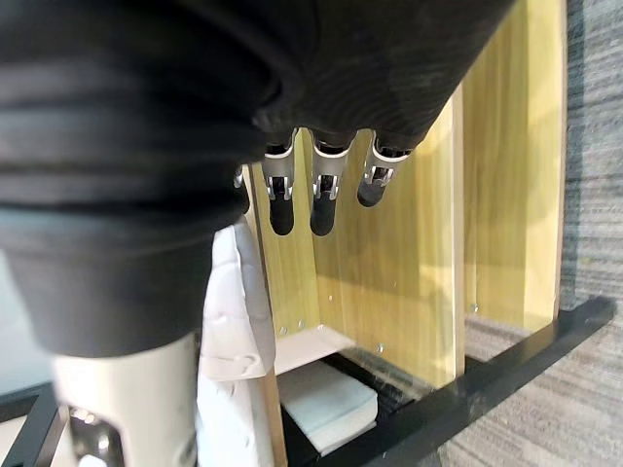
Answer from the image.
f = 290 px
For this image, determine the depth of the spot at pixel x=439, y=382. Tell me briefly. I'd say 274 millimeters.
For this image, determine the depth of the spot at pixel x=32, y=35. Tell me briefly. I'd say 32 millimeters.
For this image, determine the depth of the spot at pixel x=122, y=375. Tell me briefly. I'd say 54 millimeters.
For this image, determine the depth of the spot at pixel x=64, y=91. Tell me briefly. I'd say 36 millimeters.
